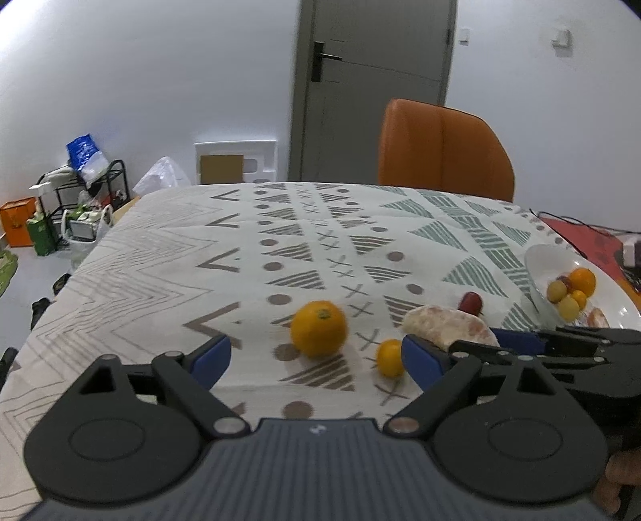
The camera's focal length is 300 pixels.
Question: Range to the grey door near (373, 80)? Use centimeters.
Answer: Its depth is about 137.3 cm.

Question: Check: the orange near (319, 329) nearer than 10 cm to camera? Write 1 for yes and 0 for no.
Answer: 0

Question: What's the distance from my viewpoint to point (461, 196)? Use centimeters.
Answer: Close to 50.4 cm.

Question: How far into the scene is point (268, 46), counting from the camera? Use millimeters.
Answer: It's roughly 1205 mm from the lens.

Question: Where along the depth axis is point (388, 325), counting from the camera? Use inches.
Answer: I'd estimate 9.0 in.

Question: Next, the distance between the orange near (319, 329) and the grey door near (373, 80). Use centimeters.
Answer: Estimated: 161.6 cm.

